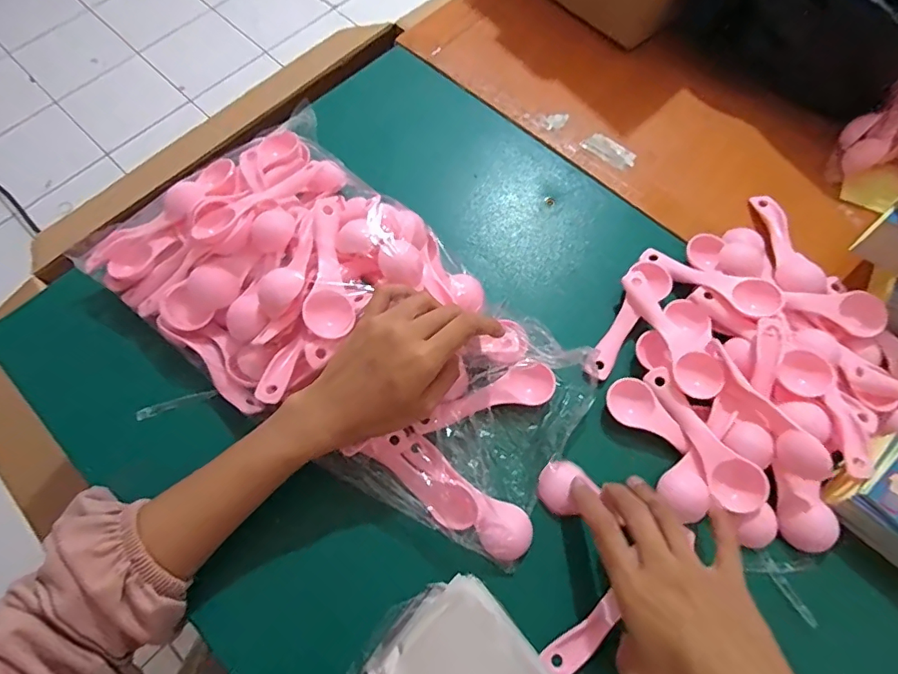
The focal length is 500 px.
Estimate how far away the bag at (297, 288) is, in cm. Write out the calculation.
Edge pixels: (135, 213), (527, 552)
True size across the view ≈ 39.8 cm
Size in the image = √((527 − 135)² + (552 − 213)²) = 518 px
Distance from the camera = focal length × true size / size in the image = 500 × 39.8 / 518 = 38.4 cm
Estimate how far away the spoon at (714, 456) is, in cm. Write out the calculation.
Edge pixels: (650, 388), (768, 496)
True size across the view ≈ 11.7 cm
Size in the image = √((768 − 650)² + (496 − 388)²) = 160 px
Distance from the camera = focal length × true size / size in the image = 500 × 11.7 / 160 = 36.6 cm
